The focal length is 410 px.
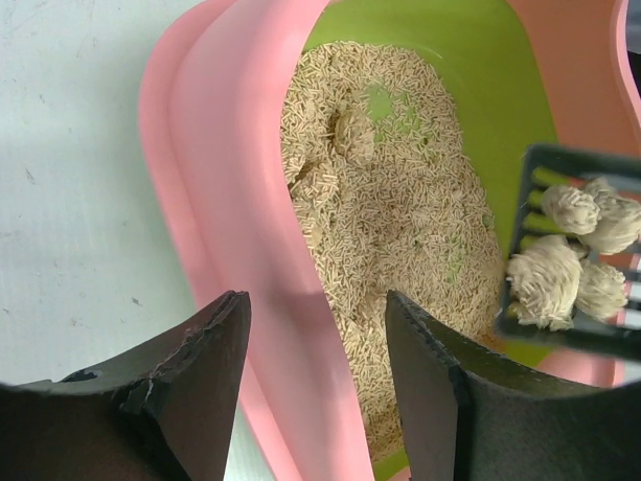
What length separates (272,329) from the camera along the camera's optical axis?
6.48 inches

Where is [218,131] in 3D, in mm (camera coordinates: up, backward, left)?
(39, -147, 37)

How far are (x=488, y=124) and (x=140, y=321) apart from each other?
11.73 inches

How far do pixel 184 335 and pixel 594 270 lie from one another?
0.19 meters

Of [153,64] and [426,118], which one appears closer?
[153,64]

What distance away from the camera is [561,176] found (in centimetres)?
19.3

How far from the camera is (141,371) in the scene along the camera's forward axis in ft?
0.24

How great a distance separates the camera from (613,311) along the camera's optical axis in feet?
0.63

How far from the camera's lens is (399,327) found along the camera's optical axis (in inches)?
4.68

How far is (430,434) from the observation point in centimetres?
8.7

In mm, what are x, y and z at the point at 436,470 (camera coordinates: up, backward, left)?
(-47, -82, -24)

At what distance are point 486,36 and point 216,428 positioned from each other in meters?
0.31

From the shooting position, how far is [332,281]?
0.27 m

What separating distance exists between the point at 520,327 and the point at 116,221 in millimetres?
231

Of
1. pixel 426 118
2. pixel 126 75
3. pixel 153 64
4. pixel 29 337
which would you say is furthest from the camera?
pixel 426 118

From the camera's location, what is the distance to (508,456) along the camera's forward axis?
0.183ft

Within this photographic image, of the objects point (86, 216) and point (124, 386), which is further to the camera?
point (86, 216)

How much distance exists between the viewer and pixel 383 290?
298 mm

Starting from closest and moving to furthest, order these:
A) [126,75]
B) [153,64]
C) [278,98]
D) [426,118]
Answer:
[278,98], [153,64], [126,75], [426,118]

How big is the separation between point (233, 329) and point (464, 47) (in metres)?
0.29

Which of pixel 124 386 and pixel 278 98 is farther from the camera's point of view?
pixel 278 98

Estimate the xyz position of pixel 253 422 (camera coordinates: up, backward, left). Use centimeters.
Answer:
(-9.0, -19.8, 3.3)

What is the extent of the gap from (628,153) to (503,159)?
0.318 feet
